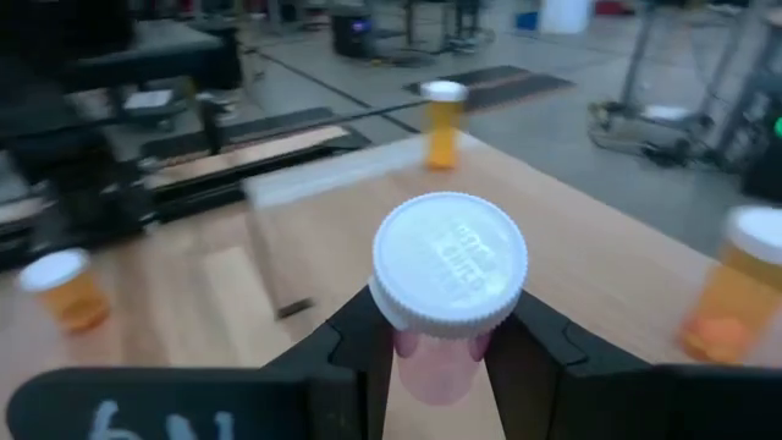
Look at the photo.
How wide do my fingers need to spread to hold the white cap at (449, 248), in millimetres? About 26 mm
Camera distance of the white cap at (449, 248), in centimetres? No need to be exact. About 7 cm
